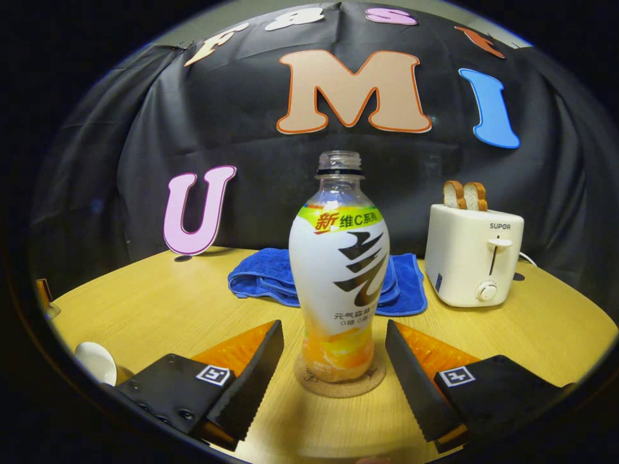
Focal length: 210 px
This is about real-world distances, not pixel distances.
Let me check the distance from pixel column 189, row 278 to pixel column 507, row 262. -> around 56.4 cm
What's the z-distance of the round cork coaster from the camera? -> around 12.7 cm
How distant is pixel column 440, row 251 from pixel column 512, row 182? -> around 35.6 cm
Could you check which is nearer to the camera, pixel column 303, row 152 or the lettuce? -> lettuce not visible
